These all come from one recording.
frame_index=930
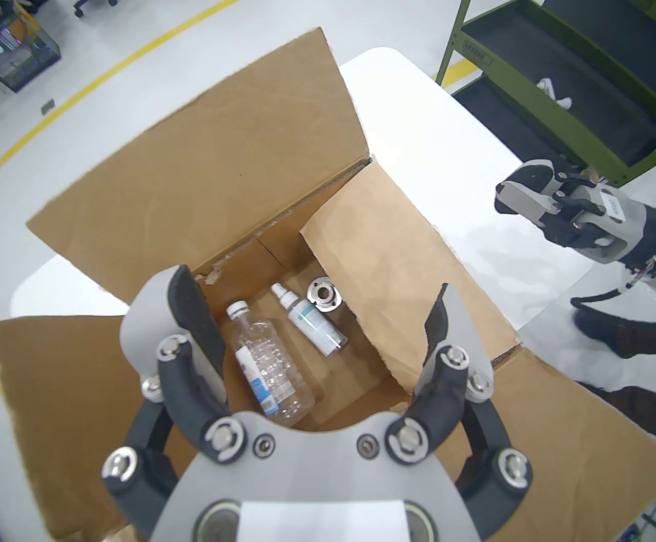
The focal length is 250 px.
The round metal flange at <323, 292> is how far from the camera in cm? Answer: 39.5
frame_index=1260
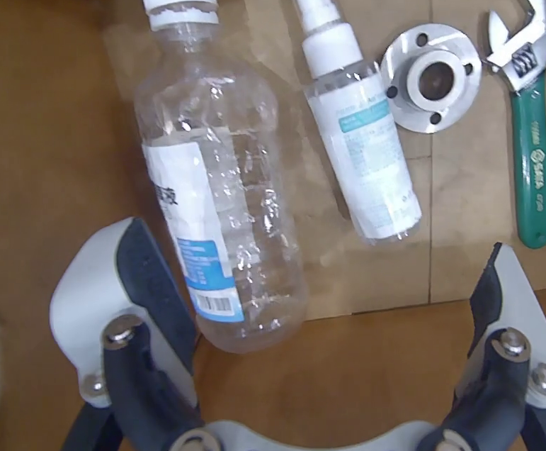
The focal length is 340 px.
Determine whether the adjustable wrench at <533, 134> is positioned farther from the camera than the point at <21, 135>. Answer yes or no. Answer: yes
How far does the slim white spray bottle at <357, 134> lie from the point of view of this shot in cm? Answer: 16.4
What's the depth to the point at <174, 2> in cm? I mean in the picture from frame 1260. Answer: 13.9
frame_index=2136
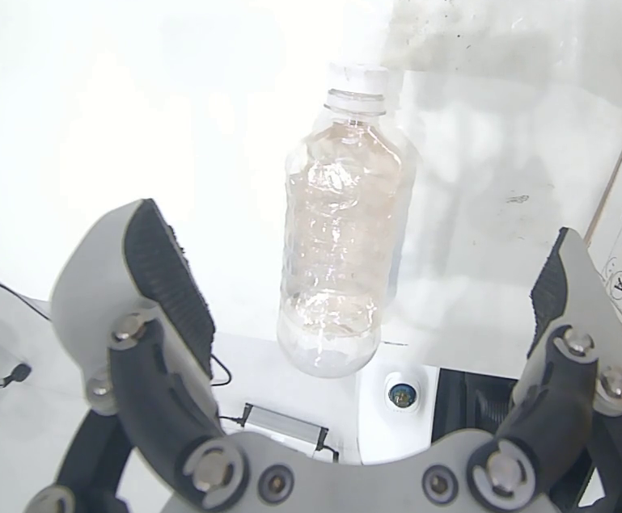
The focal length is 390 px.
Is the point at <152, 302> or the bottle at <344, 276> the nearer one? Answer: point at <152, 302>
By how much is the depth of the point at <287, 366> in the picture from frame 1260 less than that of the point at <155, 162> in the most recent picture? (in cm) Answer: 4.0
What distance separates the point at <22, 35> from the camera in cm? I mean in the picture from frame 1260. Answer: 14.3
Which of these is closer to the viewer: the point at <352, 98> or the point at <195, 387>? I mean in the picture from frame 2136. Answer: point at <195, 387>
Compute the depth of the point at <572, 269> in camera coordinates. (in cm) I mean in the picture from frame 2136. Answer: 9.3
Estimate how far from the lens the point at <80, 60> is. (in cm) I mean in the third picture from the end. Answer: 152.8
